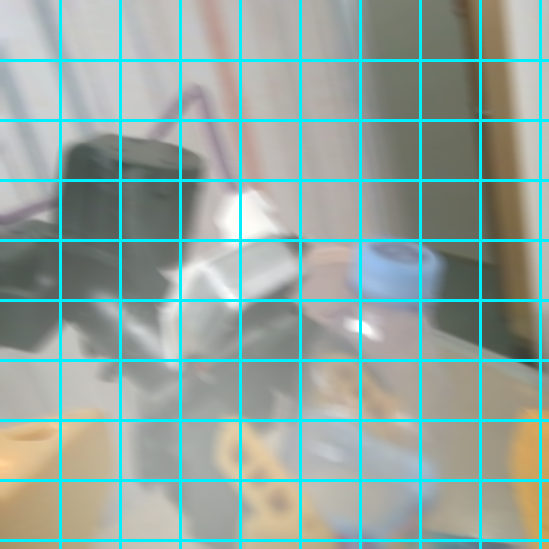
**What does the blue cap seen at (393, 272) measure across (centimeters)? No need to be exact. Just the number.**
3

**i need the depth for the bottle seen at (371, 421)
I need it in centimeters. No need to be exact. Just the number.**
20

